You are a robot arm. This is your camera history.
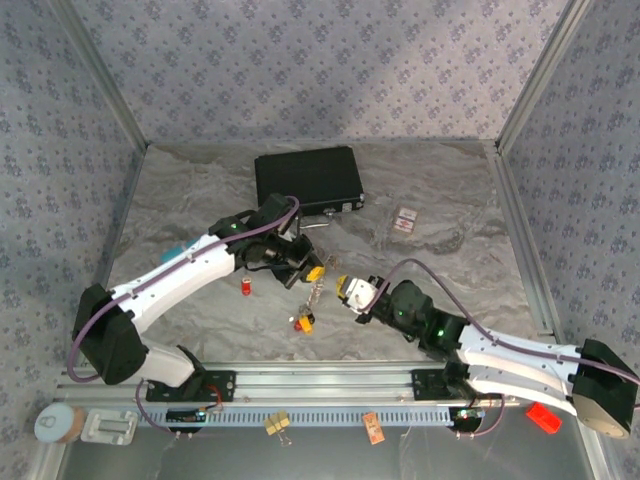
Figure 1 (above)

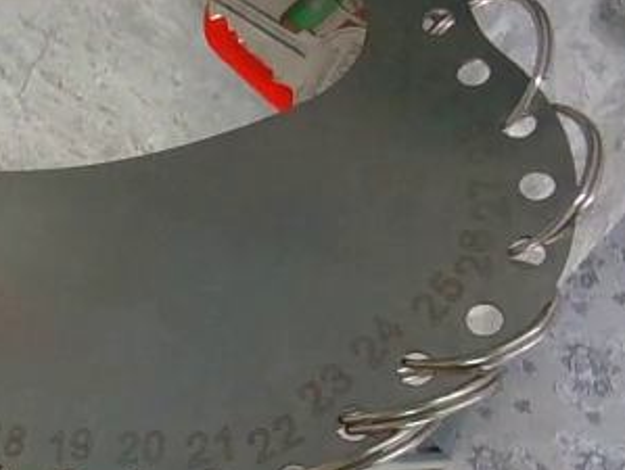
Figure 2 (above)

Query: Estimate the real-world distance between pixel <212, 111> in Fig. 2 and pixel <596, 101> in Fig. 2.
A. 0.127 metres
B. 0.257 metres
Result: B
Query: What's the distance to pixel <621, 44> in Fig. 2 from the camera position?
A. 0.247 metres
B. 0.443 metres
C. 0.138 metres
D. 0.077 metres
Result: B
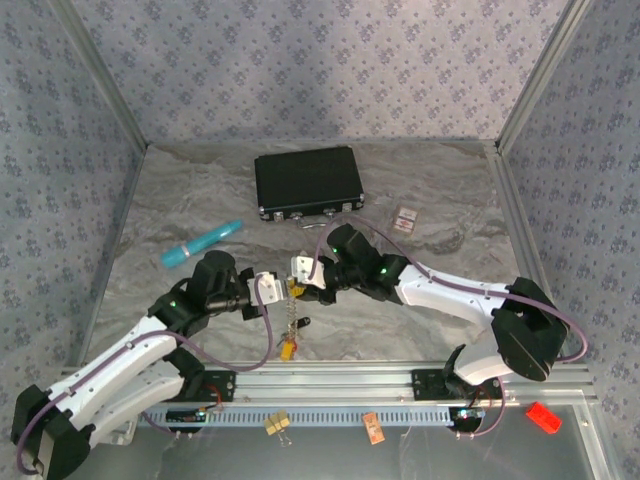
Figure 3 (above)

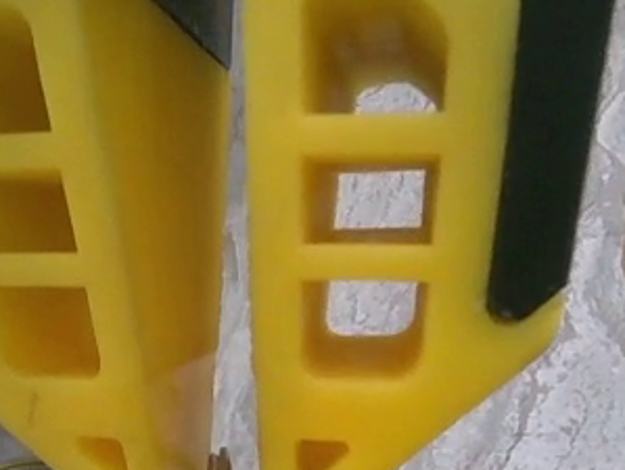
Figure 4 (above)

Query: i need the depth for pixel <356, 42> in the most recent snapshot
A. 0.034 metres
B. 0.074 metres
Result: B
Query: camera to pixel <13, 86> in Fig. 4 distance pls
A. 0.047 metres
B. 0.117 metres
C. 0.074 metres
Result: C
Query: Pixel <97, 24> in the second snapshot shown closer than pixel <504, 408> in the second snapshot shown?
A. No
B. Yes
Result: B
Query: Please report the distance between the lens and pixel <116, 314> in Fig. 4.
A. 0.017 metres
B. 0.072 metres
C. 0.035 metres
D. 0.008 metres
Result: B
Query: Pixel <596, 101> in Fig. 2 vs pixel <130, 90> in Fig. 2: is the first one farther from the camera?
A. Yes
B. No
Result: A
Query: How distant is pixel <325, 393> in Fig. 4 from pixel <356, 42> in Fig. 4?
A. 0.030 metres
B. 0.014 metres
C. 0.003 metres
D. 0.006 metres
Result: A
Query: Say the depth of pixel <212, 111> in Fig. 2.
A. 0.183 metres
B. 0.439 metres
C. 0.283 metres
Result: C
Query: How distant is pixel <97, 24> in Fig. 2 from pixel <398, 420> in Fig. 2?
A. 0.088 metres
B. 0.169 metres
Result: B
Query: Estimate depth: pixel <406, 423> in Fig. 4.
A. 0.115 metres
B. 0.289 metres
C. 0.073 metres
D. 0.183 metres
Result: C
